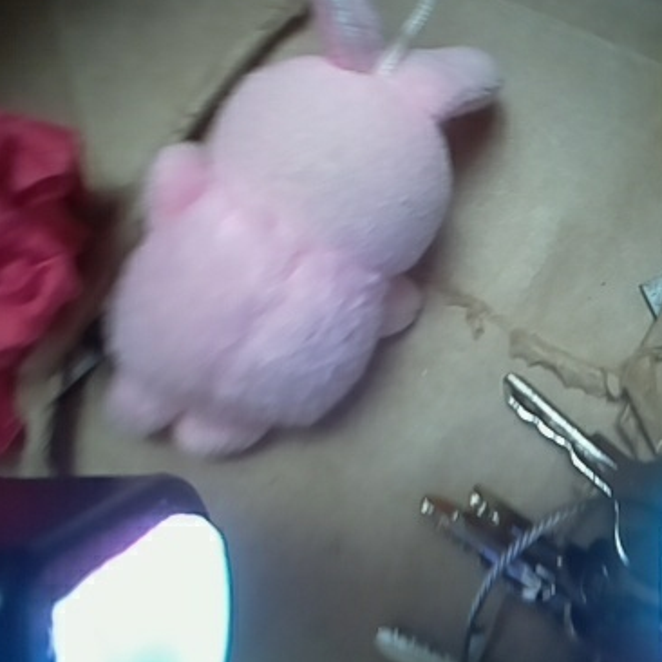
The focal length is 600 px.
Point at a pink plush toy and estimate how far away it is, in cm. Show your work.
Pixel: (263, 286)
Endpoints: (211, 128), (445, 211)
Apparent size = √((445 - 211)² + (211 - 128)²) = 248 px
Physical size ≈ 3.8 cm
Depth = focal length × physical size / apparent size = 600 × 3.8 / 248 = 9.2 cm
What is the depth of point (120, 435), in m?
0.121
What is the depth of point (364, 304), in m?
0.094
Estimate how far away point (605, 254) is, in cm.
12.0
